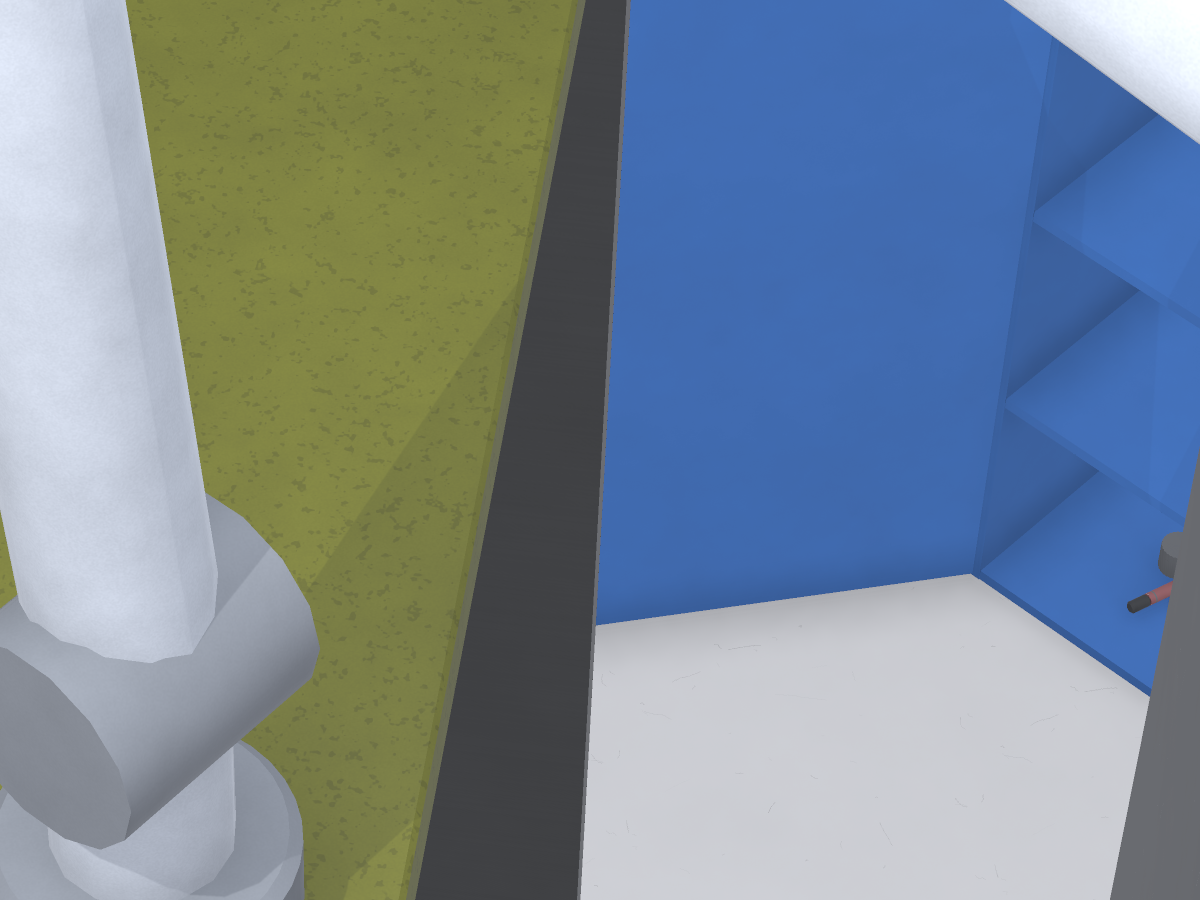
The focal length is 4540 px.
Q1. Give the depth of the point at (1046, 597) relative to the camera.
A1. 2.62 meters

Q2. I'm trying to tell which is farther from the camera, the point at (1114, 653) or the point at (189, 750).
A2. the point at (1114, 653)

Q3. How far does the point at (325, 454) lie from the point of view of this shot?
A3. 1.48 meters

Q4. How far off is the point at (136, 131) from whoever took this picture?
A4. 1.14 meters

Q5. How much distance separates the camera from the point at (255, 670)?
A5. 1.26 meters

